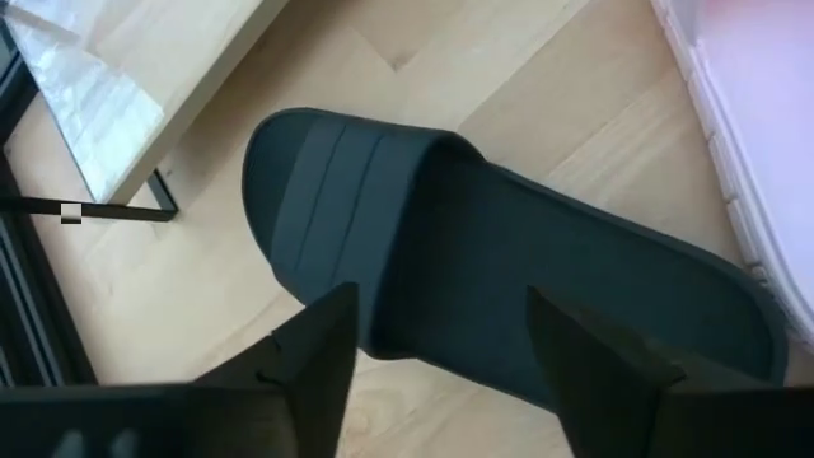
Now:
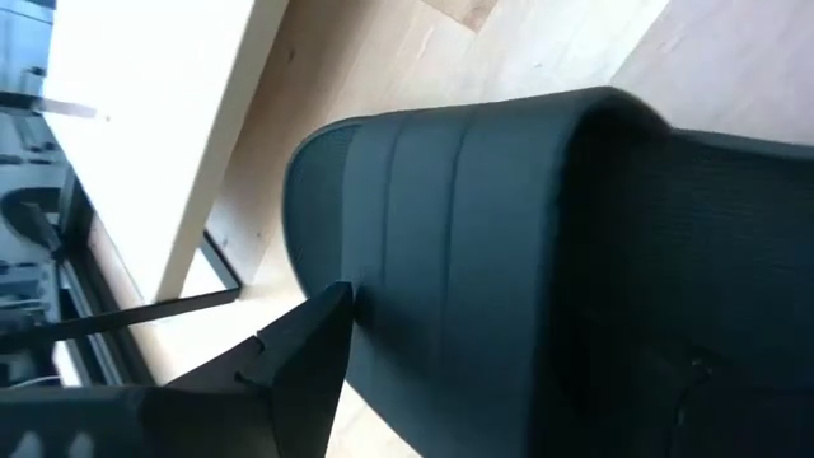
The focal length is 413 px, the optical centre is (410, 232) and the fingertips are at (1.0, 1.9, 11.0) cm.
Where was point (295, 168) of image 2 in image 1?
[261, 133]
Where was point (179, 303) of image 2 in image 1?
[125, 209]
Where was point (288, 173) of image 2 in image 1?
[254, 136]
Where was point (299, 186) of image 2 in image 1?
[261, 148]
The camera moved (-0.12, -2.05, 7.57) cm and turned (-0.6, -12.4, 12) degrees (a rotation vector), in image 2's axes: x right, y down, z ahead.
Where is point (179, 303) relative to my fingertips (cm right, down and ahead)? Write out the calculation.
Match in image 1: (125, 209)
Lens distortion: small
Without the rotation = (125, 209) rotated by (0.6, 12.4, -12) degrees = (242, 252)
Parallax in x = 242 - 179 = 63 px
Pixels from centre = 242 - 410 = -168 px
Depth = (focal length * move right - pixels from centre * move ahead) / parallax = (413 * (-0.12) - (-168) * 7.57) / 63 = (-49.56 - (-1271.76)) / 63 = 1222.2 / 63 = 19.4 cm
Right of the camera = (x - centre x) * depth / focal length = (179 - 410) * 19.4 / 413 = -10.9 cm
Down from the camera = (y - centre y) * depth / focal length = (303 - 232) * 19.4 / 413 = 3.3 cm
Offset = (right, down, depth) - fingertips = (-10.9, 3.3, 19.4) - (1.0, 1.9, 11.0) = (-11.9, 1.4, 8.4) cm
If I closed now, would that point be between the fingertips? no
